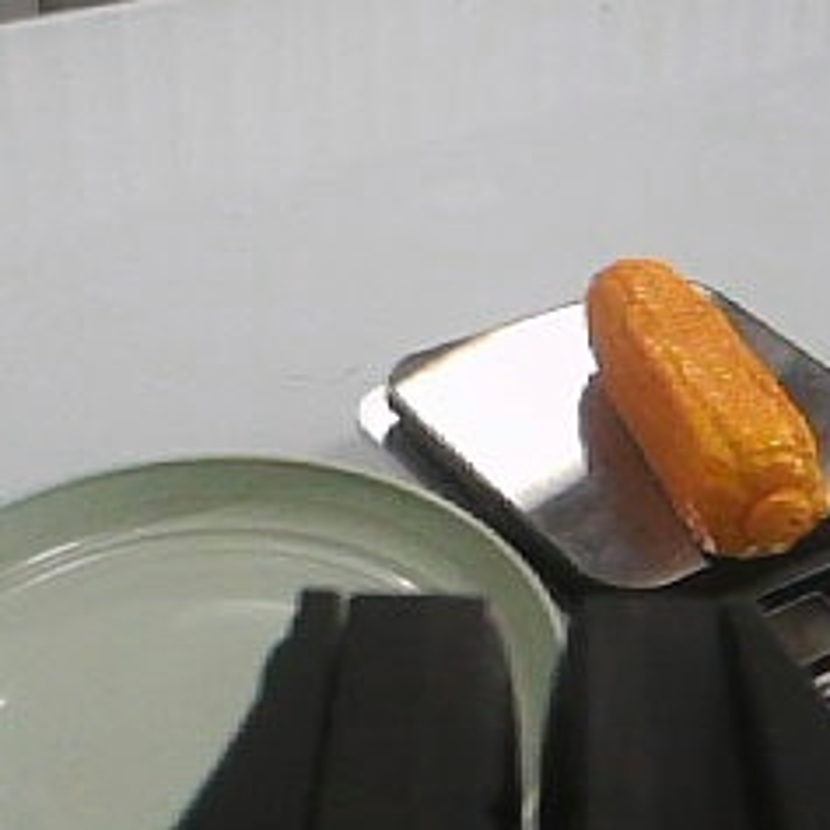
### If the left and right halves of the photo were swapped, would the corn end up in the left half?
yes

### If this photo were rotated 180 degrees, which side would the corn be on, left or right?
left

